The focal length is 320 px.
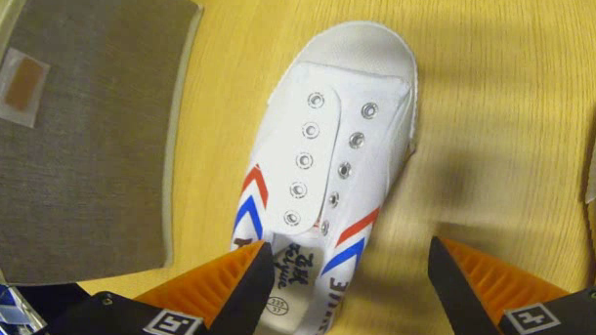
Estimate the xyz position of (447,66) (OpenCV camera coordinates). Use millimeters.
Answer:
(94, -71, 177)

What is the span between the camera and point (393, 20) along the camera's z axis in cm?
19.0

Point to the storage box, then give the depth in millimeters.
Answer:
(81, 125), 178 millimeters

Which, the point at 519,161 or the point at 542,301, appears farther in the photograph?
the point at 519,161

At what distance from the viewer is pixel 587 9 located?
130 millimetres

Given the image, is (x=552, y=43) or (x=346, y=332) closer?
(x=552, y=43)

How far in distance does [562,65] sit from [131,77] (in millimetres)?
307

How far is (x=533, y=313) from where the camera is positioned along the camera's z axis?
0.07 m

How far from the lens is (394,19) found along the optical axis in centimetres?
18.9

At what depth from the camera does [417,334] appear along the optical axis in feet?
0.60

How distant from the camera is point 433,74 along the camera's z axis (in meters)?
0.18

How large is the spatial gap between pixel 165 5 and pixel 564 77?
30.9 centimetres

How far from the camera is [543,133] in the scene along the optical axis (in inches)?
6.06

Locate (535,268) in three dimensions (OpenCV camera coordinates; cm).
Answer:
(14.4, 8.2, 15.3)

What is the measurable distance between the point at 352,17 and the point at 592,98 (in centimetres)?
18.3

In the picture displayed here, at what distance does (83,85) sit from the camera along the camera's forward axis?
172 mm

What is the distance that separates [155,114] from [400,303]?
242 mm

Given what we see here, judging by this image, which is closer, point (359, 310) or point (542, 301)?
point (542, 301)

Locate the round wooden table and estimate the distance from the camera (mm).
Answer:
(495, 10), 162 mm
